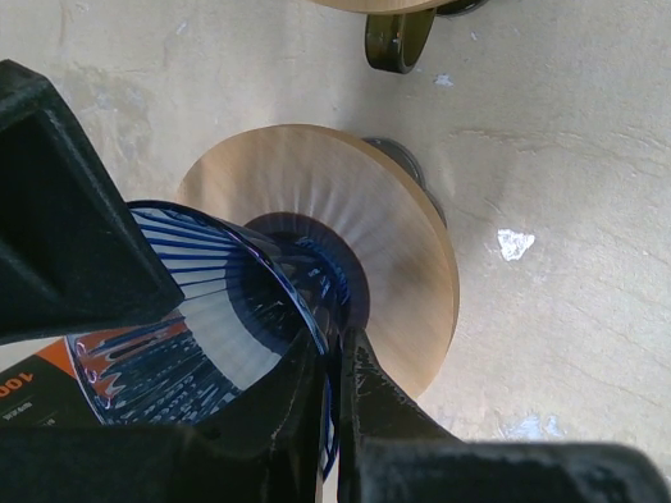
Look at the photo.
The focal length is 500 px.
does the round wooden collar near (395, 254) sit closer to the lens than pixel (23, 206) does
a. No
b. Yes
a. No
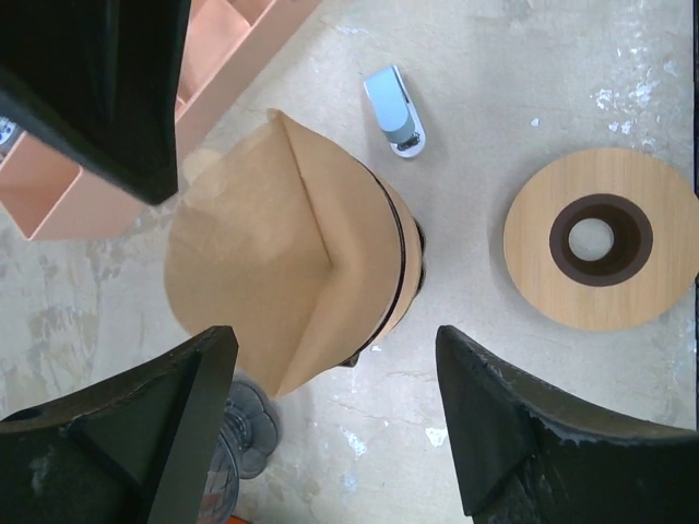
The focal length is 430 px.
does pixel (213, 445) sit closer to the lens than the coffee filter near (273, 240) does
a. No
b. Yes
b. Yes
